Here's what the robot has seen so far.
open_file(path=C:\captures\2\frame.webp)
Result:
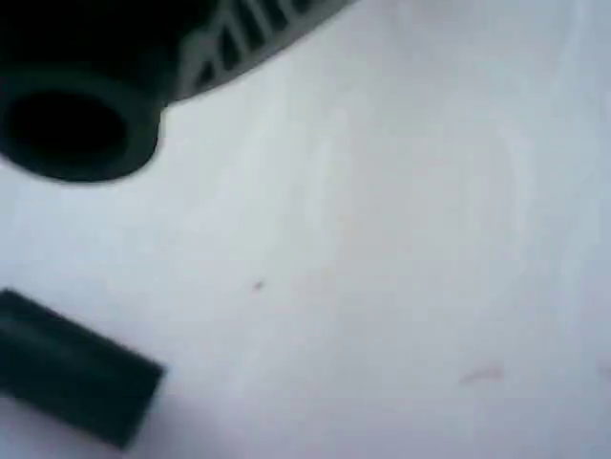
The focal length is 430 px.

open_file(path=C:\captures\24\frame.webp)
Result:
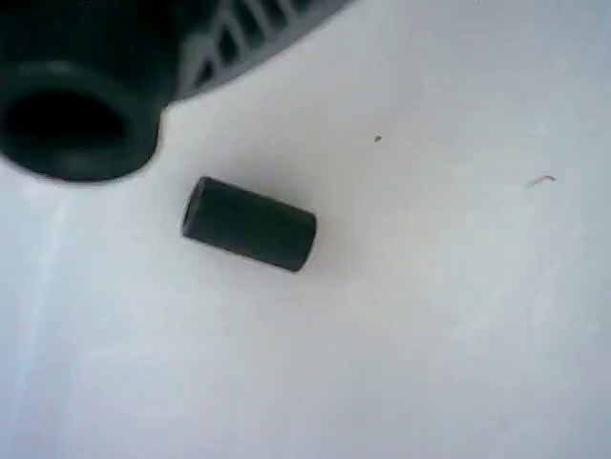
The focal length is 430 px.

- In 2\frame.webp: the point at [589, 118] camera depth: 8 inches
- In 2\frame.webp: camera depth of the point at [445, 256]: 9 inches
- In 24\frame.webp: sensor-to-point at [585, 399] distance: 10 inches
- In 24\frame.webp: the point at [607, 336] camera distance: 10 inches
